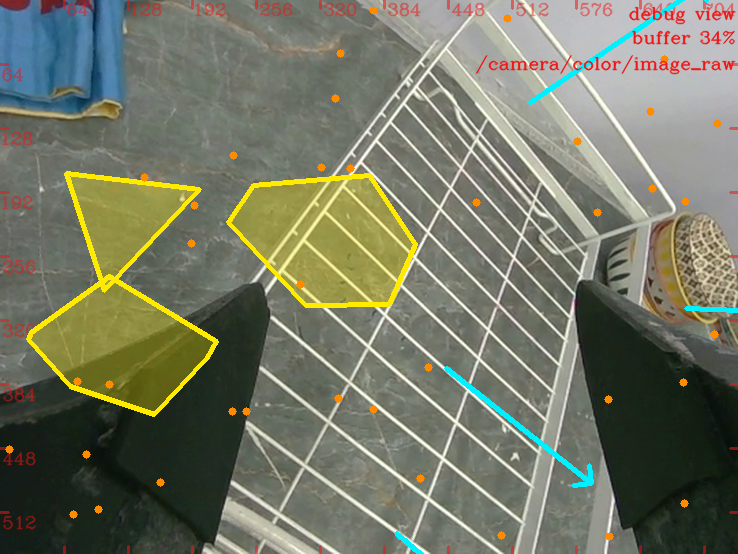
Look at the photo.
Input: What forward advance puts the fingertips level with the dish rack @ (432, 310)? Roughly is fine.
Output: Around 6 in.
